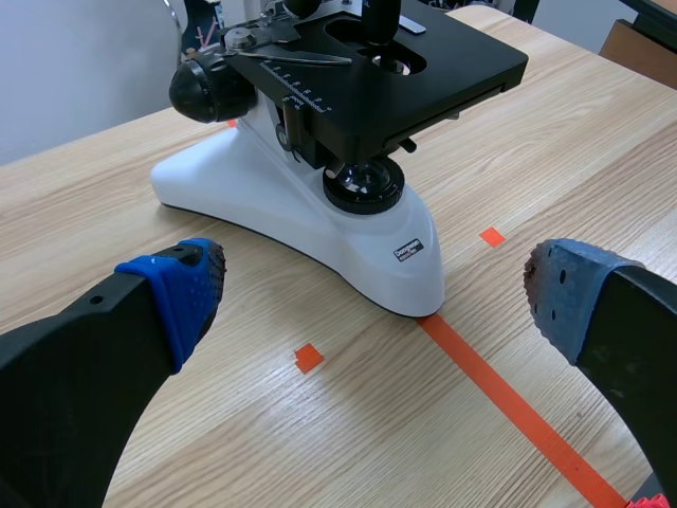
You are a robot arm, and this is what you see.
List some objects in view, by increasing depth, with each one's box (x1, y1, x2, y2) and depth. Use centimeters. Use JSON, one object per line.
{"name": "white and black microscope", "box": [151, 0, 528, 318], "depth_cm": 22.0}
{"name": "orange tape strip", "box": [417, 314, 627, 508], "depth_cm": 27.1}
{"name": "orange tape strip", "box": [295, 344, 324, 374], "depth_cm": 32.8}
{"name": "orange tape square", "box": [480, 228, 506, 248], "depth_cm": 40.9}
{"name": "brown cardboard box", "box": [600, 20, 677, 89], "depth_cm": 89.1}

